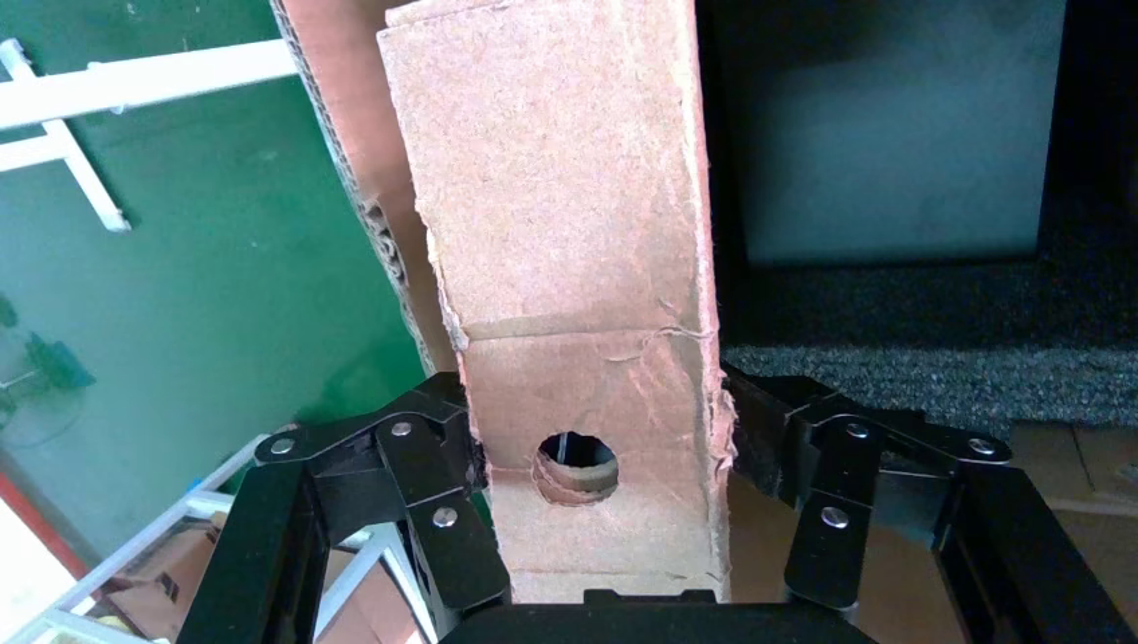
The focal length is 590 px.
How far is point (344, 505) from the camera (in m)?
0.115
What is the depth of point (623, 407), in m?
0.124
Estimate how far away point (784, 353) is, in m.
0.295
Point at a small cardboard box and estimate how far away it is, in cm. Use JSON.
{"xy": [562, 201], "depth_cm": 11.1}
